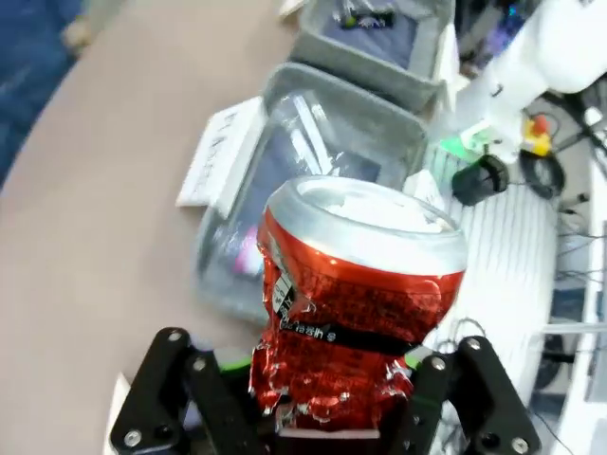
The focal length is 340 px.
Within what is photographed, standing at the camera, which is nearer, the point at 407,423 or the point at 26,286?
the point at 407,423

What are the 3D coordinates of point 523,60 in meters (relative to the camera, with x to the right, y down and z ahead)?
(0.389, -0.306, 0.468)

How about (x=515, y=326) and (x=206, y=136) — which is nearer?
(x=206, y=136)

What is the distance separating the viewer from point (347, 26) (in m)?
0.527

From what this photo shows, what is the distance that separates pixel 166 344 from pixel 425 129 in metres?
0.406

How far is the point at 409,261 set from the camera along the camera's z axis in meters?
0.086

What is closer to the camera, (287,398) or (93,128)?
(287,398)

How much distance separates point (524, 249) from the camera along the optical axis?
26.98 inches

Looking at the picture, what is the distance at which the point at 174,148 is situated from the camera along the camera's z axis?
445mm

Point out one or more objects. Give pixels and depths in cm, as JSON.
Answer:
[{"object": "crumpled can", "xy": [353, 301], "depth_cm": 8.8}]

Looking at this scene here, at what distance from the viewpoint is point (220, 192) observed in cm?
34.2

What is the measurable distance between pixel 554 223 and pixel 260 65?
783 mm

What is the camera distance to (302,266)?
0.091 meters

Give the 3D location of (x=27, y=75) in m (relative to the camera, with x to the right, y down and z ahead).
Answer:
(-0.427, -0.243, 0.365)

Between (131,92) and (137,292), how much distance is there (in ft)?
0.981

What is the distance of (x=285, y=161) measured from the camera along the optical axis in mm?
463

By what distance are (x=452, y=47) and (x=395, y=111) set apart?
0.181 m

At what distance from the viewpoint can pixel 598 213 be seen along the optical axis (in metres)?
0.632
